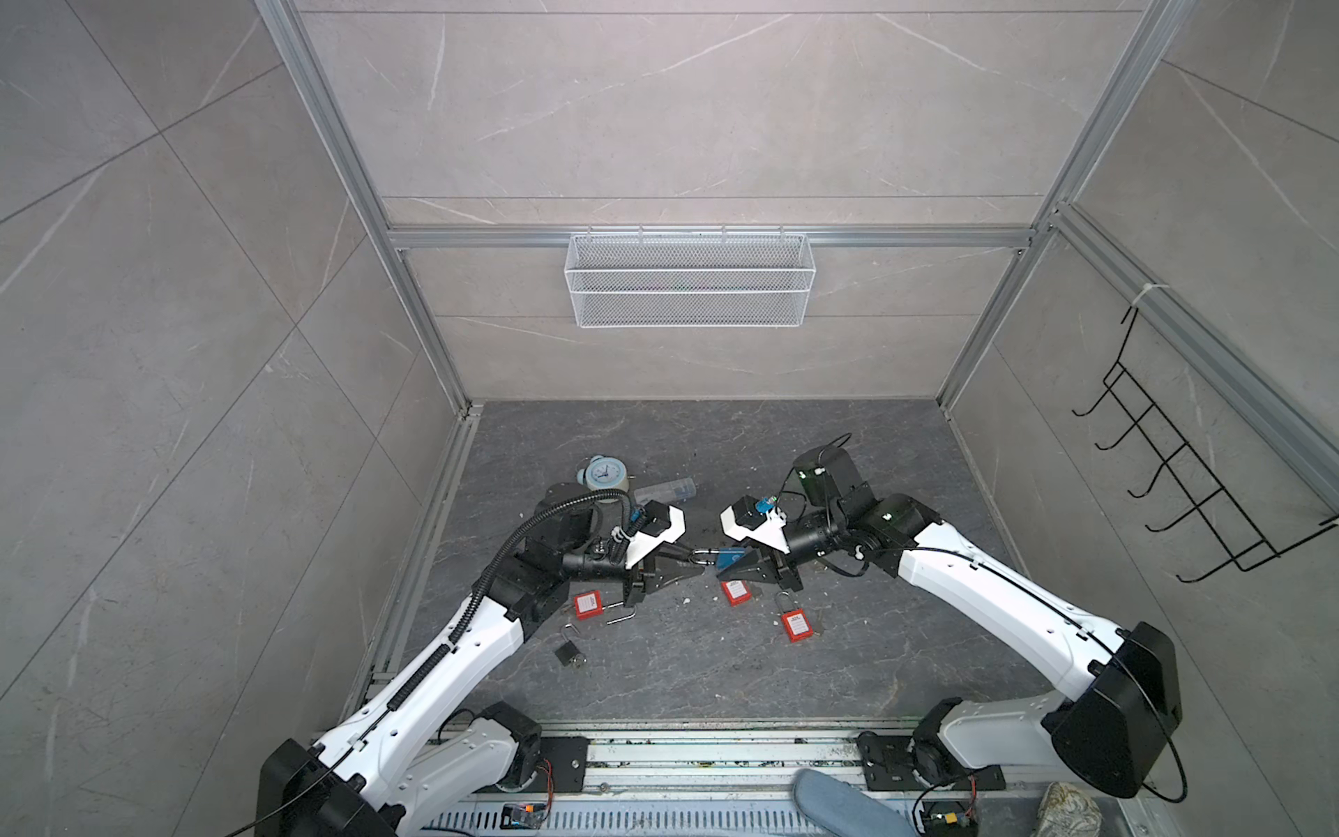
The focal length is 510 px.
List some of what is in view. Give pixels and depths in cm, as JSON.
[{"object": "red padlock right outer", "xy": [798, 626], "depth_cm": 87.1}, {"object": "small black padlock", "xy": [569, 654], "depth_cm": 85.2}, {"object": "red padlock long shackle", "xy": [587, 605], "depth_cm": 89.2}]
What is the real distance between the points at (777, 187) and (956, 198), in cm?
33.2
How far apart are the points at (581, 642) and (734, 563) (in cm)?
36.4
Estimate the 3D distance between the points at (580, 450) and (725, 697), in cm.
59.1
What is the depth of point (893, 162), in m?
0.856
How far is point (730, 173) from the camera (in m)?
0.866
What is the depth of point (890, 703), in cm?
81.1
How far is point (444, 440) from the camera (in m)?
1.229
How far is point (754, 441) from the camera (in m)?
1.156
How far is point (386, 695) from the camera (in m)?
0.445
